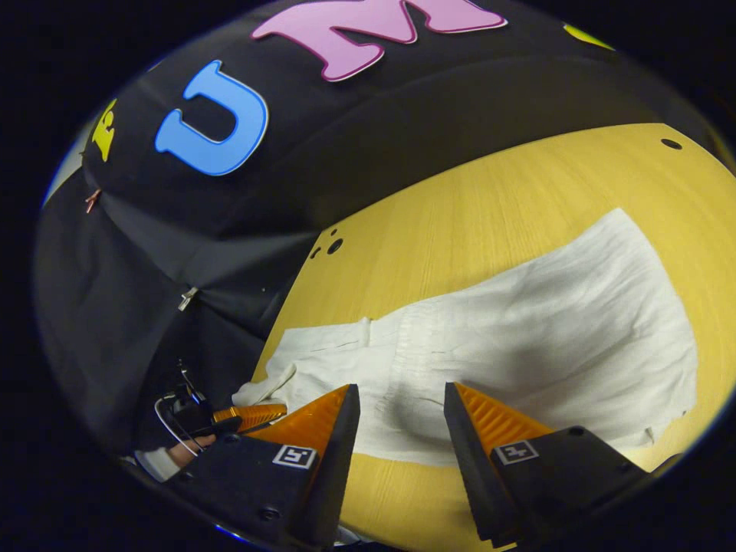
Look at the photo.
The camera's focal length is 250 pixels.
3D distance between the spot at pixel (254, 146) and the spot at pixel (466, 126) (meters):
0.443
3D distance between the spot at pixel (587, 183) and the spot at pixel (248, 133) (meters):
0.638
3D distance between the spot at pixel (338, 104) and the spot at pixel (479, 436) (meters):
0.538
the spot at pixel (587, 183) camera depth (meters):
0.239
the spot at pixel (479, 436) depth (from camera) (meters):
0.075
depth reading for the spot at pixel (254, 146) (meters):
0.420
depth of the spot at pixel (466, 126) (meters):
0.378
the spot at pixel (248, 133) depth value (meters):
0.392
